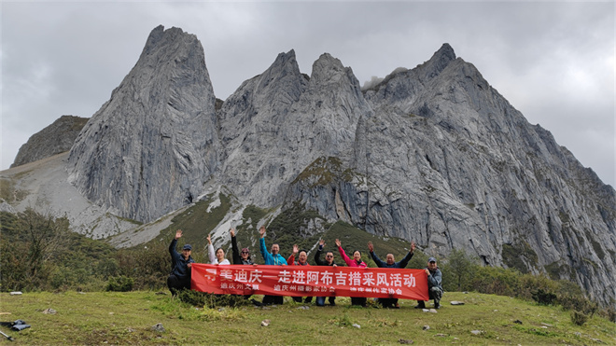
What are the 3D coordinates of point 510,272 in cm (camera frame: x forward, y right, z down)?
(7538, 4245, 2098)

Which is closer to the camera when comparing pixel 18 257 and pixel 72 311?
pixel 72 311

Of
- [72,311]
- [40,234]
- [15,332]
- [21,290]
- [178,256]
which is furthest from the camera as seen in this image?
[40,234]

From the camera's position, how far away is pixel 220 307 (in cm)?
1234

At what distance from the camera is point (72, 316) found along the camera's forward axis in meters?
9.70

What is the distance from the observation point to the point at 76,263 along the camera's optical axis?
186 feet

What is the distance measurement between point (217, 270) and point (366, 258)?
6641 centimetres

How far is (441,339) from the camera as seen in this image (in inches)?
390

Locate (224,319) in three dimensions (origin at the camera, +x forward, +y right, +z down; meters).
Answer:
(10.91, -2.54, 4.45)

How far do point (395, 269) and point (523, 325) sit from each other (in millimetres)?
4650

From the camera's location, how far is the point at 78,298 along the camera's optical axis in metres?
12.8

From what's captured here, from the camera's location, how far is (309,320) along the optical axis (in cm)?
1166

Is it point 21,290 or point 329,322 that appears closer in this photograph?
point 329,322

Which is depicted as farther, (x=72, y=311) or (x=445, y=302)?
(x=445, y=302)

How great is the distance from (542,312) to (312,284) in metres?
9.73

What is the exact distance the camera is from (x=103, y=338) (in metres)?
8.14

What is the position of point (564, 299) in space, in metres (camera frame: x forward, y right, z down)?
(16.83, 12.02, 5.95)

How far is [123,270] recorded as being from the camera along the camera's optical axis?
29.0m

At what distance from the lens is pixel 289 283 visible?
563 inches

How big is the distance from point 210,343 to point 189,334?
891 mm

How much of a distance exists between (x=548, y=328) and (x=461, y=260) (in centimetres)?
5514

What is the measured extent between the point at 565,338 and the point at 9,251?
24638mm

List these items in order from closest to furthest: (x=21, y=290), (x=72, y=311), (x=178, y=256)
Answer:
(x=72, y=311)
(x=178, y=256)
(x=21, y=290)
